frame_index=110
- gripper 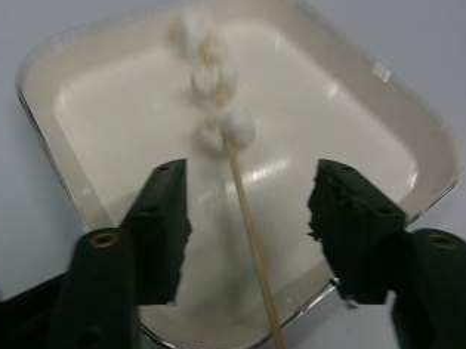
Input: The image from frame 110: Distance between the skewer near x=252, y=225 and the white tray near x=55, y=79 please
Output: 11.3 cm.
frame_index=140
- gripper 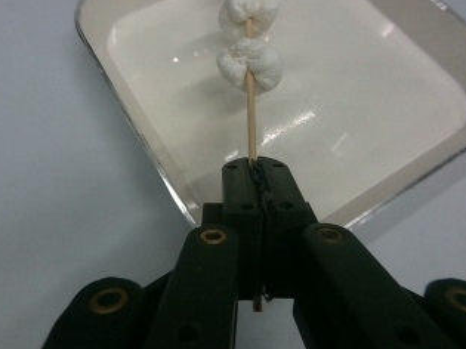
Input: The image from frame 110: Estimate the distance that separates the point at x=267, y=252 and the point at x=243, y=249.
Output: 0.9 cm.
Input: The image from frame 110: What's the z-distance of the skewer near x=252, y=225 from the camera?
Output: 12.5 cm.
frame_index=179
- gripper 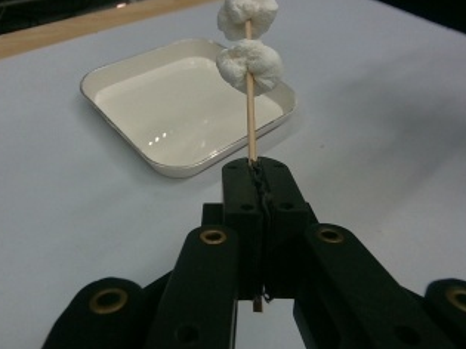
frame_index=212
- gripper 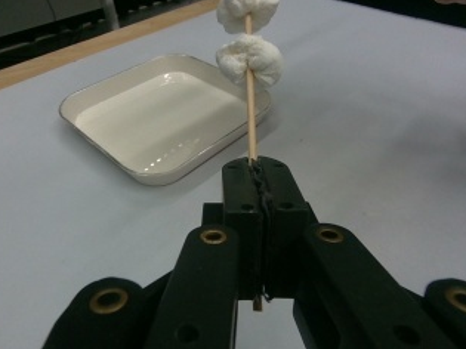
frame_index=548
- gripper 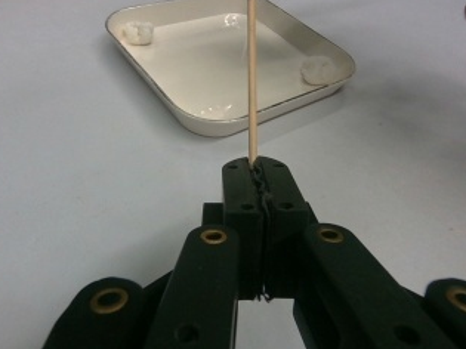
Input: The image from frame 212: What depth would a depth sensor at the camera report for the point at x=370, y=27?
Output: 45.1 cm.
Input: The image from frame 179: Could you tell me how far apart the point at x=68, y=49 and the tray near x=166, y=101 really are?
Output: 14.6 cm.
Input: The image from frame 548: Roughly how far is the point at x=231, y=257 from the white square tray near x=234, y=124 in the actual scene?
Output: 13.6 cm.
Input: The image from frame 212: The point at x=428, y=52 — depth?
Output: 39.6 cm.
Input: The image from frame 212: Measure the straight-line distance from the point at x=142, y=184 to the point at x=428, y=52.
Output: 37.6 cm.
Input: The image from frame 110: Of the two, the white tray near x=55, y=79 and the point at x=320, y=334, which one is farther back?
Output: The white tray near x=55, y=79.
